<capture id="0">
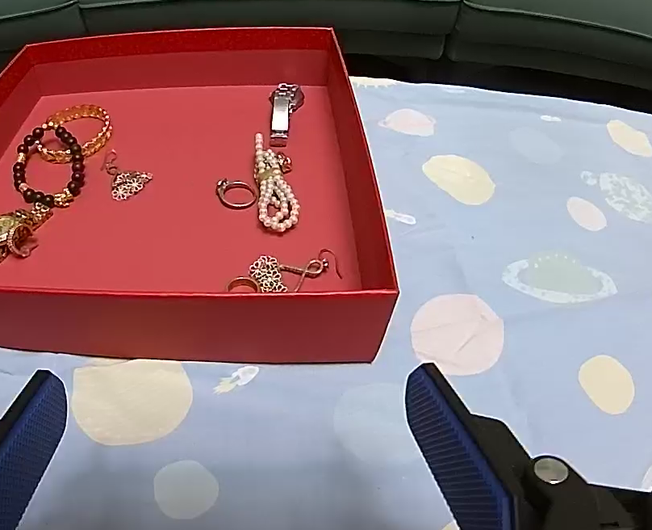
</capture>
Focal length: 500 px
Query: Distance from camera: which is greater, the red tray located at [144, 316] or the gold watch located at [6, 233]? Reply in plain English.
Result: The gold watch sits farther back.
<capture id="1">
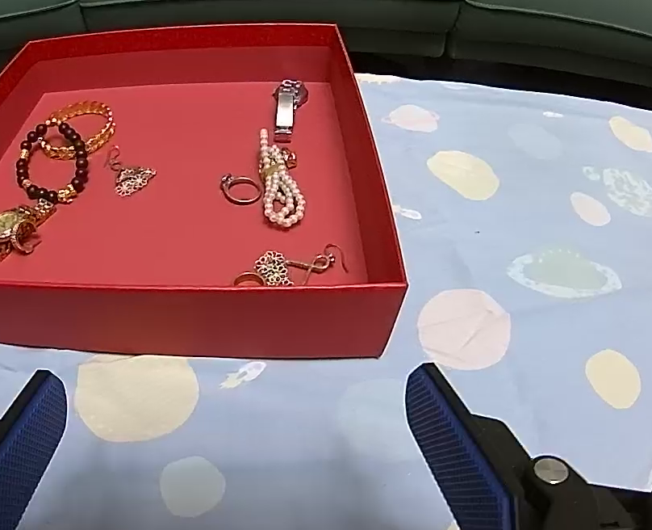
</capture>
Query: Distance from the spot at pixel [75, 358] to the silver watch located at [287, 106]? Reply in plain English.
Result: Approximately 206 mm.
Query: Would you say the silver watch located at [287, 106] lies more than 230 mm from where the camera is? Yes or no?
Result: yes
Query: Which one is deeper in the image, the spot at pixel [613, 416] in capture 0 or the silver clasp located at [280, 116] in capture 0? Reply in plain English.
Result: The silver clasp located at [280, 116] in capture 0 is the more distant one.
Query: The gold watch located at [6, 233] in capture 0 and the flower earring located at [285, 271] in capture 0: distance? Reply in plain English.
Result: Close to 150 mm.
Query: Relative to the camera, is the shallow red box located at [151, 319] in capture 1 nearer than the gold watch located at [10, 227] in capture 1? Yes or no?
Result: yes
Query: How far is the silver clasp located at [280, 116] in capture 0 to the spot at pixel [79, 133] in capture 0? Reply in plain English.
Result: About 142 mm apart.
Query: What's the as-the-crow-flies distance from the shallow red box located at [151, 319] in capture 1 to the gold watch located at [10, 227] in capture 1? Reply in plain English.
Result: 116 mm
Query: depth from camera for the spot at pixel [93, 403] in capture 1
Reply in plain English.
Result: I'd estimate 184 mm.
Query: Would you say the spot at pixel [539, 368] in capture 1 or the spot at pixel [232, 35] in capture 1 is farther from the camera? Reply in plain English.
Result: the spot at pixel [232, 35] in capture 1
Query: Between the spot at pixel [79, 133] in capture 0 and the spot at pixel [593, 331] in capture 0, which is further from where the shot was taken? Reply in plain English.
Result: It would be the spot at pixel [79, 133] in capture 0.
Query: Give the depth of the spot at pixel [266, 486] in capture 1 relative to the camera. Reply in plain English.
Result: The spot at pixel [266, 486] in capture 1 sits about 173 mm away.
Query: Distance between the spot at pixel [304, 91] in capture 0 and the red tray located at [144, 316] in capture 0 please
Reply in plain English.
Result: About 239 mm.
